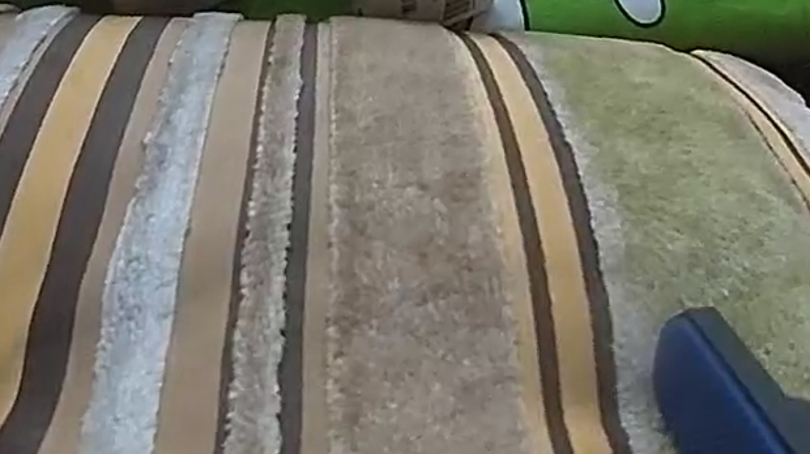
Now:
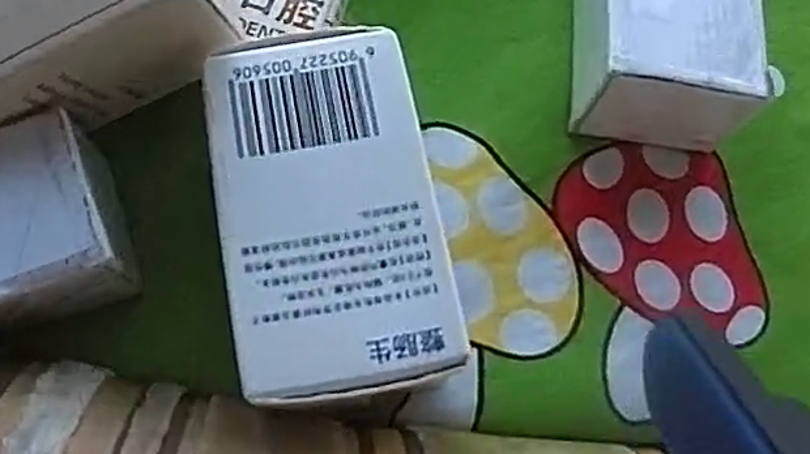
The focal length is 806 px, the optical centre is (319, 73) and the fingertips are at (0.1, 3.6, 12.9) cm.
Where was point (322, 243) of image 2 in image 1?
out of view
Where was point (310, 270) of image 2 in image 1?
out of view
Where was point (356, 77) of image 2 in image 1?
out of view
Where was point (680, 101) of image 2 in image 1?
out of view
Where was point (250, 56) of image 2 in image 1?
out of view
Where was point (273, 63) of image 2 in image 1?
out of view
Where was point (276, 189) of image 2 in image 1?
out of view
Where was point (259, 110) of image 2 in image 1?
out of view
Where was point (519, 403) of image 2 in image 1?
[555, 14]
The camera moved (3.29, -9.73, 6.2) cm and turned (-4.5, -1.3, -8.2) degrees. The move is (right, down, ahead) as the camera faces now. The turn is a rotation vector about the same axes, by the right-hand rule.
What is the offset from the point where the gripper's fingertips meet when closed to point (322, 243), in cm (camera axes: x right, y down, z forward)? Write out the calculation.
In image 1: out of view, so can't triangulate
Estimated depth ~ 14.1 cm
Right of the camera = (x - centre x) * depth / focal length = (322 - 319) * 14.1 / 806 = 0.1 cm
Down from the camera = (y - centre y) * depth / focal length = (243 - 73) * 14.1 / 806 = 3.0 cm
From the fingertips = (right, down, depth) - fingertips = (0.1, 3.0, 14.1) - (0.1, 3.6, 12.9) = (0.0, -0.6, 1.2) cm
Between the fingers? maybe
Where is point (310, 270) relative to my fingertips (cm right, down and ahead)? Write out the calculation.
In image 1: out of view, so can't triangulate
Estimated depth ~ 13.9 cm
Right of the camera = (x - centre x) * depth / focal length = (310 - 319) * 13.9 / 806 = -0.2 cm
Down from the camera = (y - centre y) * depth / focal length = (270 - 73) * 13.9 / 806 = 3.4 cm
From the fingertips = (right, down, depth) - fingertips = (-0.2, 3.4, 13.9) - (0.1, 3.6, 12.9) = (-0.3, -0.2, 1.0) cm
Between the fingers? maybe
